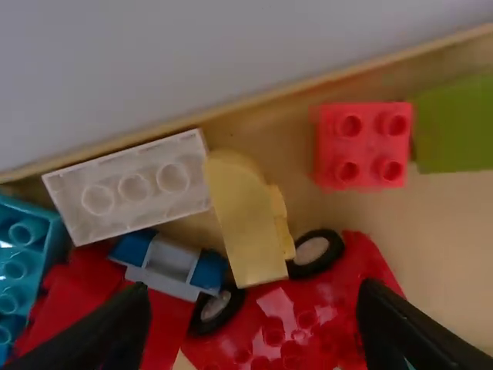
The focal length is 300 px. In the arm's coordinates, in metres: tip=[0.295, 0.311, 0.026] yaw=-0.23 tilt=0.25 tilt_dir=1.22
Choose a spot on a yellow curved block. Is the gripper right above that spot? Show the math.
Yellow curved block: at (244, 220)
Spot straight below the gripper: (252, 269)
Error right in the picture ~ -0.003 m
Error up in the picture ~ 0.020 m
Picture right, in the arm's axes = (cos(yaw), sin(yaw)) = (cos(-0.23), sin(-0.23)) = (0.974, -0.228)
Picture up, in the arm's axes = (-sin(yaw), cos(yaw)) = (0.228, 0.974)
Move = error right * picture right + error up * picture up = -0.003 * (0.974, -0.228) + 0.020 * (0.228, 0.974) = (0.002, 0.020) m
Target = tip + move = (0.295, 0.311) + (0.002, 0.020) = (0.297, 0.331) m
Distance to move = sqrt(0.002**2 + 0.020**2) = 0.02010 m
Lined up (within 0.02 m)? 0.02010 >= 0.02, so no
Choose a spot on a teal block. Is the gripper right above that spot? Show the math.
Teal block: at (24, 262)
Spot straight below the gripper: (252, 269)
Error right in the picture ~ -0.092 m
Error up in the picture ~ -0.001 m
Picture right, in the arm's axes = (cos(yaw), sin(yaw)) = (cos(-0.23), sin(-0.23)) = (0.974, -0.228)
Picture up, in the arm's axes = (-sin(yaw), cos(yaw)) = (0.228, 0.974)
Move = error right * picture right + error up * picture up = -0.092 * (0.974, -0.228) + (-0.001) * (0.228, 0.974) = (-0.090, 0.020) m
Target = tip + move = (0.295, 0.311) + (-0.090, 0.020) = (0.205, 0.331) m
Distance to move = sqrt((-0.090)**2 + 0.020**2) = 0.092 m
Lined up (within 0.02 m)? 0.092 >= 0.02, so no
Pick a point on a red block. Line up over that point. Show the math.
Red block: at (363, 145)
Spot straight below the gripper: (252, 269)
Error right in the picture ~ 0.043 m
Error up in the picture ~ 0.045 m
Picture right, in the arm's axes = (cos(yaw), sin(yaw)) = (cos(-0.23), sin(-0.23)) = (0.974, -0.228)
Picture up, in the arm's axes = (-sin(yaw), cos(yaw)) = (0.228, 0.974)
Move = error right * picture right + error up * picture up = 0.043 * (0.974, -0.228) + 0.045 * (0.228, 0.974) = (0.052, 0.034) m
Target = tip + move = (0.295, 0.311) + (0.052, 0.034) = (0.347, 0.345) m
Distance to move = sqrt(0.052**2 + 0.034**2) = 0.062 m
Lined up before moving (within 0.02 m)? 0.062 >= 0.02, so no
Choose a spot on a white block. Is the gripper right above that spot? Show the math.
White block: at (130, 186)
Spot straight below the gripper: (252, 269)
Error right in the picture ~ -0.050 m
Error up in the picture ~ 0.028 m
Picture right, in the arm's axes = (cos(yaw), sin(yaw)) = (cos(-0.23), sin(-0.23)) = (0.974, -0.228)
Picture up, in the arm's axes = (-sin(yaw), cos(yaw)) = (0.228, 0.974)
Move = error right * picture right + error up * picture up = -0.050 * (0.974, -0.228) + 0.028 * (0.228, 0.974) = (-0.042, 0.039) m
Target = tip + move = (0.295, 0.311) + (-0.042, 0.039) = (0.253, 0.350) m
Distance to move = sqrt((-0.042)**2 + 0.039**2) = 0.057 m
Lined up (within 0.02 m)? 0.057 >= 0.02, so no
